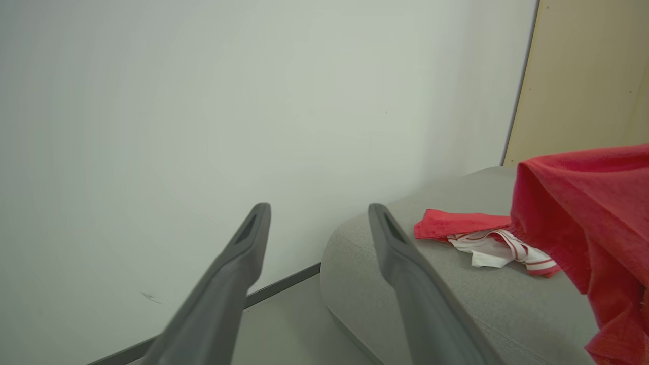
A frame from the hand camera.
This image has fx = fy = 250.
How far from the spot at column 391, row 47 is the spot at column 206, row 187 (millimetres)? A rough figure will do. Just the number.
792
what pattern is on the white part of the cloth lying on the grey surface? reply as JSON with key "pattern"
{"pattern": "red stripes"}
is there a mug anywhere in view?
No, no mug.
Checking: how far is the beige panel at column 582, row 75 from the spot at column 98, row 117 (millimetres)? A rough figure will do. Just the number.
1877
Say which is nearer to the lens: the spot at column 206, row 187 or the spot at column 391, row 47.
spot at column 206, row 187
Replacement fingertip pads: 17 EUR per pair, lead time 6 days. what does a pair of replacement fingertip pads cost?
A pair costs 17 EUR.
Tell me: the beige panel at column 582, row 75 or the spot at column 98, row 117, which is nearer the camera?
spot at column 98, row 117
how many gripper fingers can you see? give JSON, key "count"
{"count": 2}
